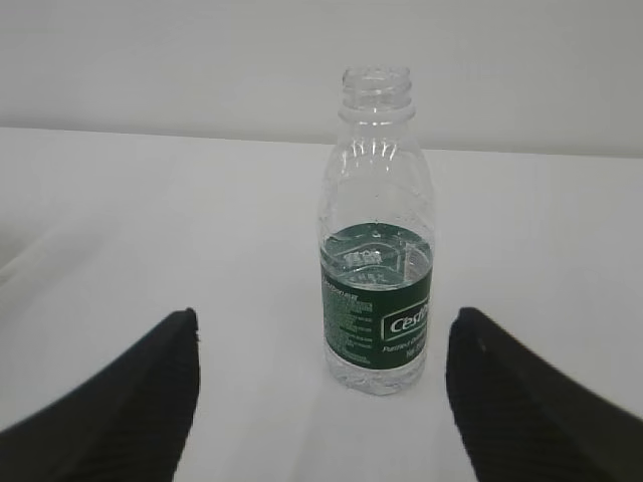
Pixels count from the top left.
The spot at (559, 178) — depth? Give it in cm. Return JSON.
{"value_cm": 49.0}
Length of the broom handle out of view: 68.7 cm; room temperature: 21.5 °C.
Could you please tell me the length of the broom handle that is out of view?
68.7 cm
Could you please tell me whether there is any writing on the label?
Yes, there is writing.
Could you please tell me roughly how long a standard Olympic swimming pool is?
A standard Olympic swimming pool is 50 metres long.
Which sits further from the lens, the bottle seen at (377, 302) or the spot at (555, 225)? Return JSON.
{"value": "spot at (555, 225)"}
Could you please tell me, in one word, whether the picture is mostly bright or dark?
Bright
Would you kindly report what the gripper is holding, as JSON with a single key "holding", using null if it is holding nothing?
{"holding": null}
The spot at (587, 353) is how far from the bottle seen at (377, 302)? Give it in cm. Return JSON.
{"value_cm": 15.2}
